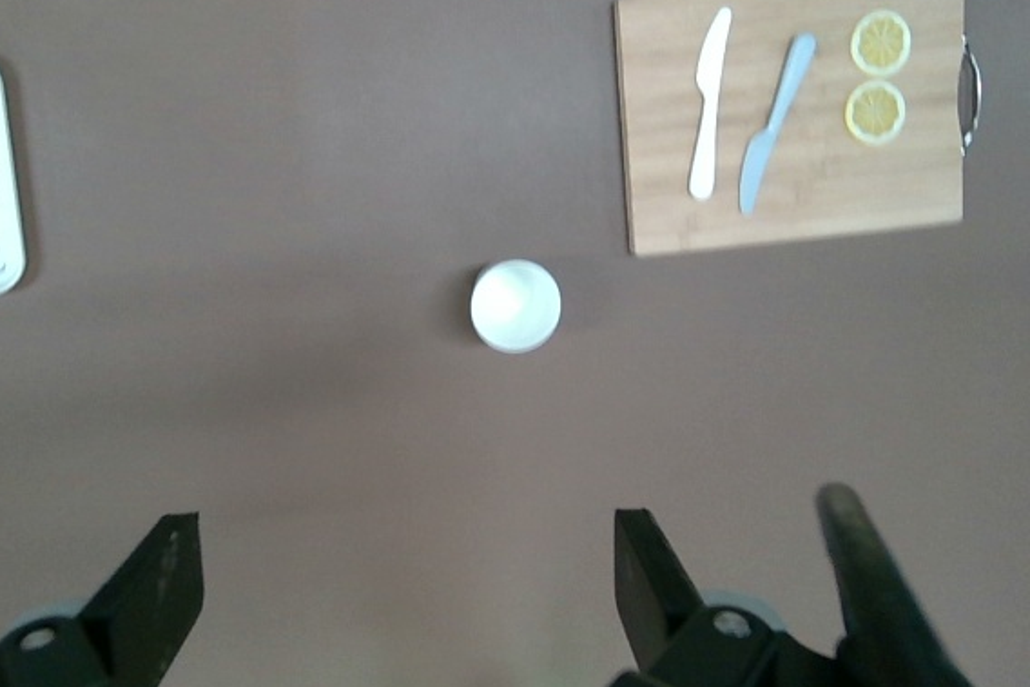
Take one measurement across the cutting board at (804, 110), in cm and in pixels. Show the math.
Physical span ~ 32.8 cm
Opposite edges: (622, 126), (957, 98)
Span in pixels = sqrt((957 - 622)**2 + (126 - 98)**2) = 336 px
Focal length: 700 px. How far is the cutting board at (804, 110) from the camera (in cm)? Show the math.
Depth = focal length * physical span / span in pixels = 700 * 32.8 / 336 = 68.3 cm
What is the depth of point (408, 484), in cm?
69.5
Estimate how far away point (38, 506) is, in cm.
67.6
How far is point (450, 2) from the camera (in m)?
0.640
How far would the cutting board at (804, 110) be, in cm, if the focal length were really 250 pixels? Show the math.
Depth = focal length * physical span / span in pixels = 250 * 32.8 / 336 = 24.4 cm
